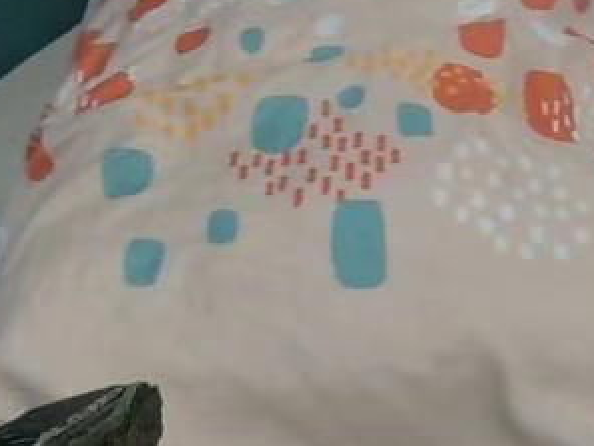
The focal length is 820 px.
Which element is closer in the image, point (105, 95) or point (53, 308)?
point (53, 308)

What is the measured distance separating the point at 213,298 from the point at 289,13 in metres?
0.164

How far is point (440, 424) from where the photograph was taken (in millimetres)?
307

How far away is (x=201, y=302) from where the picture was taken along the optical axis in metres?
0.325

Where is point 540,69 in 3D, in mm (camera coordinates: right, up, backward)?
(116, 73, -396)

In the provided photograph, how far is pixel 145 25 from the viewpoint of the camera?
44.8 cm

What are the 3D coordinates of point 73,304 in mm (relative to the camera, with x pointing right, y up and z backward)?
(-92, -34, -337)

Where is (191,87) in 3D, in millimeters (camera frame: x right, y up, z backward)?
(-49, 62, -390)

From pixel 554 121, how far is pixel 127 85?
20.6 cm

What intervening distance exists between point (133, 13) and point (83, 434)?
0.413 metres

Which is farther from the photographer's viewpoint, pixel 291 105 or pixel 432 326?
pixel 291 105

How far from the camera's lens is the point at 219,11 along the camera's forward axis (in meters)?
0.433

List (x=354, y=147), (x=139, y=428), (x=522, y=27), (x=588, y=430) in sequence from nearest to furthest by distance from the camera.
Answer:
(x=139, y=428) → (x=588, y=430) → (x=354, y=147) → (x=522, y=27)

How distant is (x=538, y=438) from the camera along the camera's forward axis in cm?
30.2

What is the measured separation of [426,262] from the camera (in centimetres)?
31.6

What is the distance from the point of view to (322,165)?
344mm

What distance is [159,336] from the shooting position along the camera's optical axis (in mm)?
324

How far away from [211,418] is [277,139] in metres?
0.124

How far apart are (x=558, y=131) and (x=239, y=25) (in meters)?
0.164

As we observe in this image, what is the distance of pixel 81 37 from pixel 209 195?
20.0 cm

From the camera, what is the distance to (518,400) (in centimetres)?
30.3

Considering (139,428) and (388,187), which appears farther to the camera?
(388,187)

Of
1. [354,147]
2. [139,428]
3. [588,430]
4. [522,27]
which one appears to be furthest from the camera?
[522,27]
